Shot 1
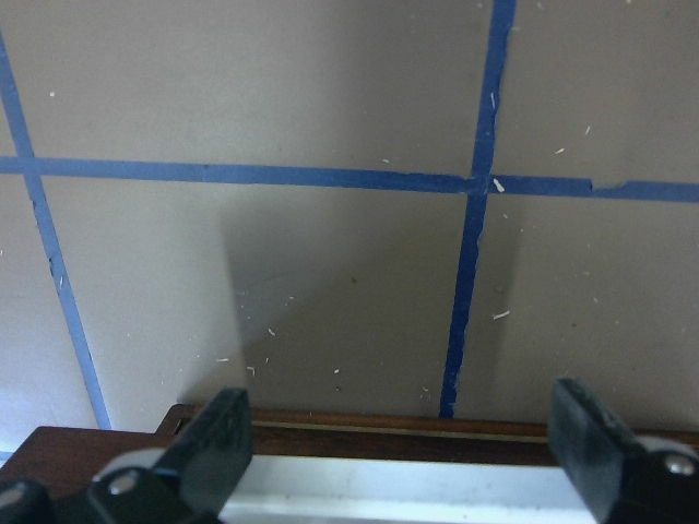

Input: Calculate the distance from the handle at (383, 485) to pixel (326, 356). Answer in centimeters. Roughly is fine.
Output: As the crow flies, the handle at (383, 485) to pixel (326, 356) is 16 centimeters.
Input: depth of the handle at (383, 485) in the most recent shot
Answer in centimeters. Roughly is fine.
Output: The handle at (383, 485) in the most recent shot has a depth from the camera of 15 centimeters.
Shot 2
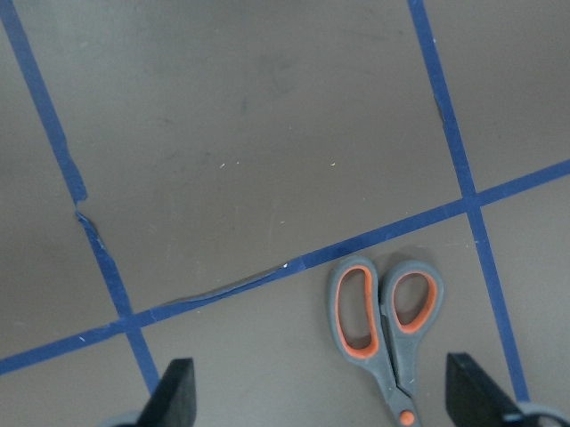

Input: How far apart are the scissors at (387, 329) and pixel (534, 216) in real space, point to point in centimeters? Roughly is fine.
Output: Measured point to point, the scissors at (387, 329) and pixel (534, 216) are 13 centimeters apart.
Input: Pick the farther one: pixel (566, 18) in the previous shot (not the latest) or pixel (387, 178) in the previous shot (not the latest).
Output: Of pixel (566, 18) in the previous shot (not the latest) and pixel (387, 178) in the previous shot (not the latest), the one sitting further away is pixel (387, 178) in the previous shot (not the latest).
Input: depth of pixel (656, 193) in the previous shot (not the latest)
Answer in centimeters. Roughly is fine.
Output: Pixel (656, 193) in the previous shot (not the latest) has a depth from the camera of 25 centimeters.
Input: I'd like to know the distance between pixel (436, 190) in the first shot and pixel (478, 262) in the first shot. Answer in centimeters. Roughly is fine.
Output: Straight-line distance, pixel (436, 190) in the first shot to pixel (478, 262) in the first shot: 5 centimeters.
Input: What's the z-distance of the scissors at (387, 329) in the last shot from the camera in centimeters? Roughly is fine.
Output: From where the picture was taken, the scissors at (387, 329) in the last shot is about 28 centimeters away.
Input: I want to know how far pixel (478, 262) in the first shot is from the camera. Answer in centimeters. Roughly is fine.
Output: The estimated depth of pixel (478, 262) in the first shot from the camera is 28 centimeters.
